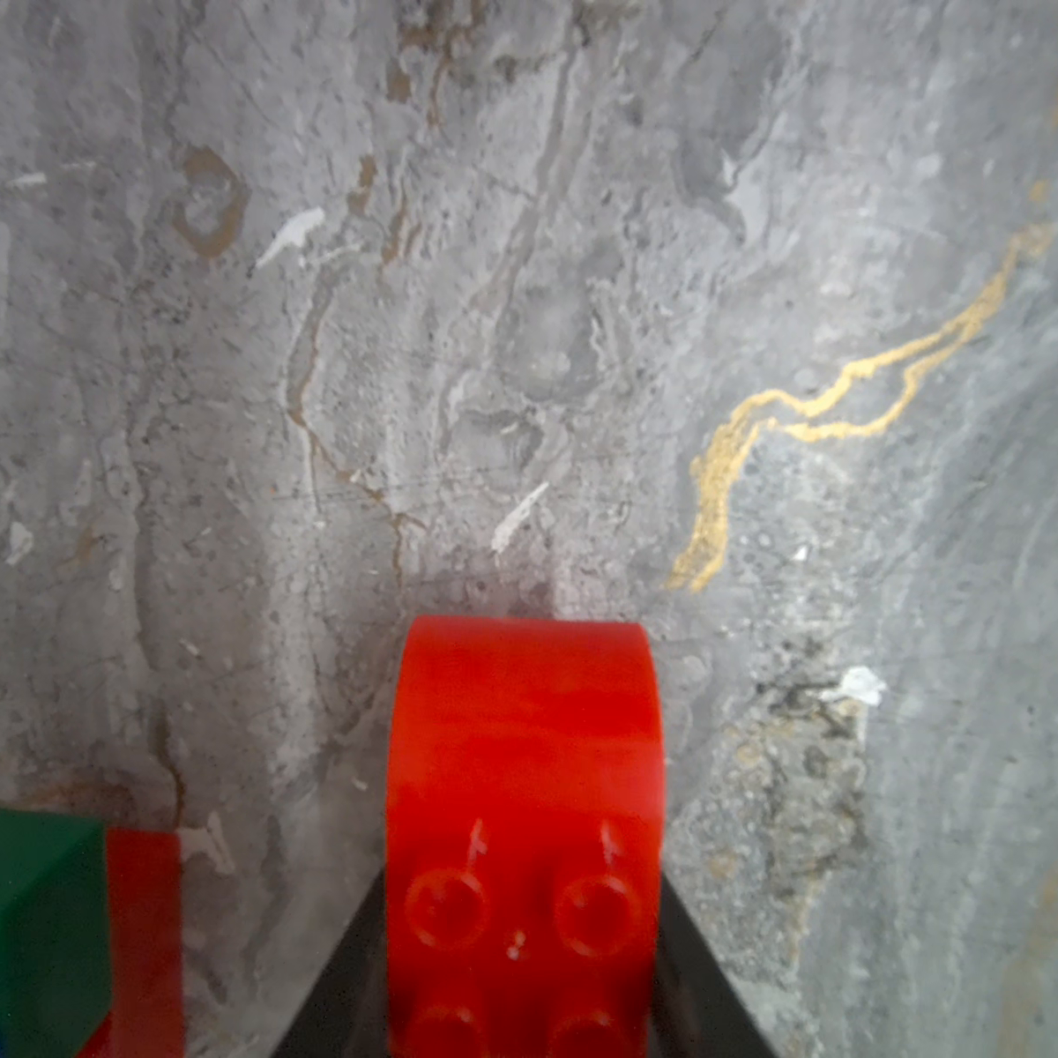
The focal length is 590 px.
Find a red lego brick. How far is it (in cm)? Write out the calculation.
Position in the image: (528, 765)
Edge pixels: (387, 837), (660, 837)
Apparent size = 660 - 387 = 273 px
Actual size ≈ 3.2 cm
Depth = focal length × actual size / apparent size = 590 × 3.2 / 273 = 6.9 cm
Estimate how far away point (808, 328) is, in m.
0.093
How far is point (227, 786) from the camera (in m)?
0.109
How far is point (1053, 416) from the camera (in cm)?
9.5
